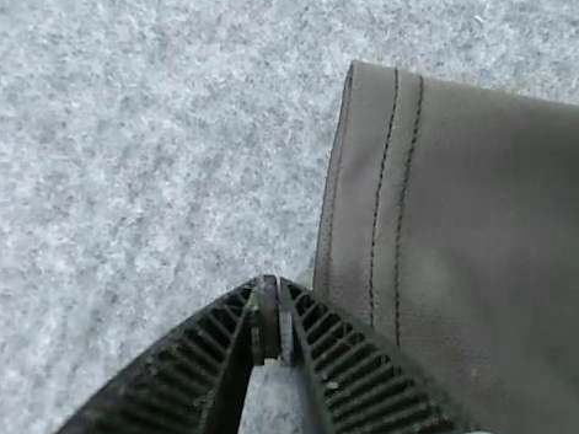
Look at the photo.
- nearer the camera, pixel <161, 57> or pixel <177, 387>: Pixel <177, 387>.
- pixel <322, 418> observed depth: 86 millimetres.
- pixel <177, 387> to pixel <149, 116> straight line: 78 millimetres.
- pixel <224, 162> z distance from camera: 145 millimetres.
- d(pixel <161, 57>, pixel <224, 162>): 33 millimetres.
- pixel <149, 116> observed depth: 146 millimetres.
